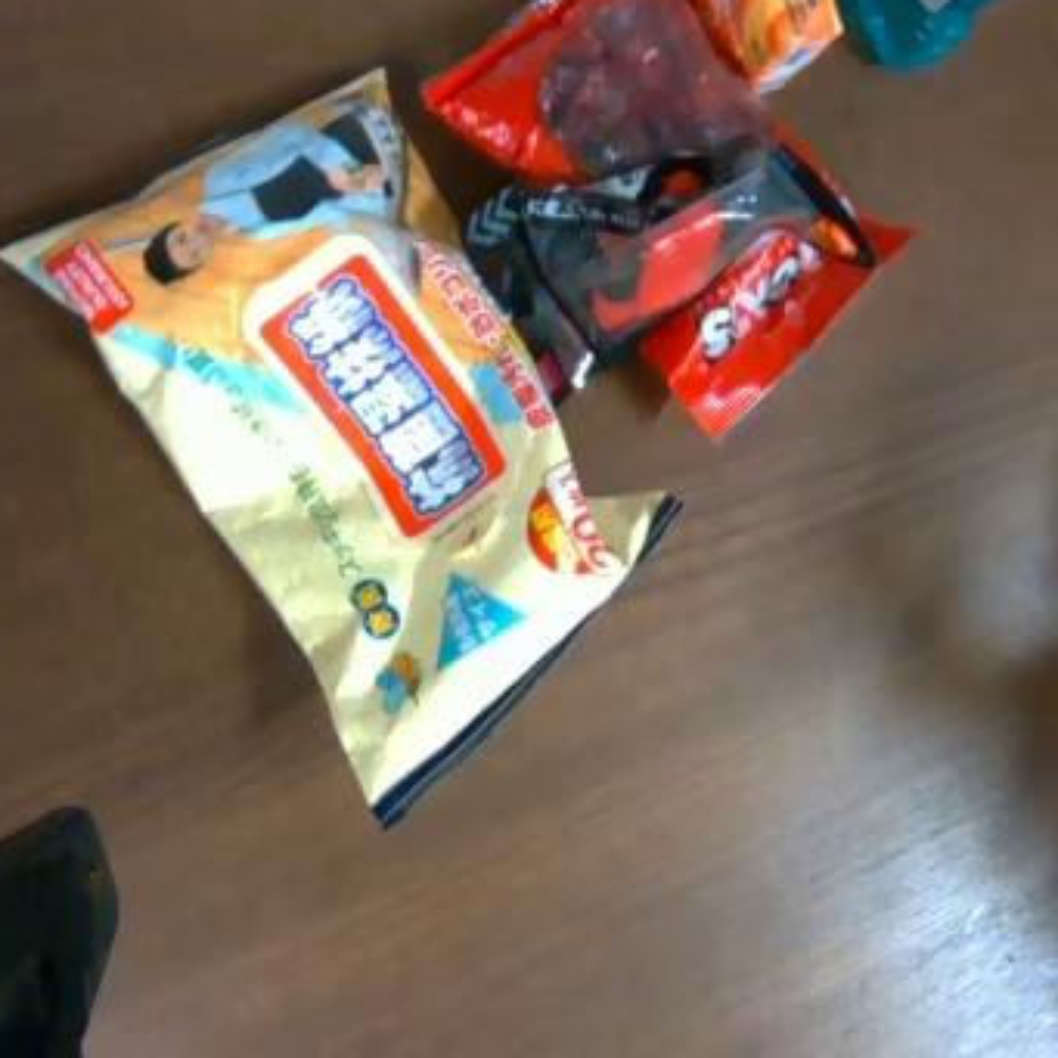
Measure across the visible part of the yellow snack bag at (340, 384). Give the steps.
Real size ≈ 19.5 cm
Opposite edges: (191, 161), (537, 677)
Size in pixels = √((537 - 191)² + (677 - 161)²) = 621 px
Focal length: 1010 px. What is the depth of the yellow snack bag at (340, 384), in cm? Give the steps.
Depth = focal length · real size / size in pixels = 1010 · 19.5 / 621 = 31.7 cm
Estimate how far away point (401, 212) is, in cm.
32.9
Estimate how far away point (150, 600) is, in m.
0.336
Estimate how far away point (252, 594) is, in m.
0.345
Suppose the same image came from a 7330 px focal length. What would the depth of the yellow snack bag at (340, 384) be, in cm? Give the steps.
Depth = focal length · real size / size in pixels = 7330 · 19.5 / 621 = 230.2 cm
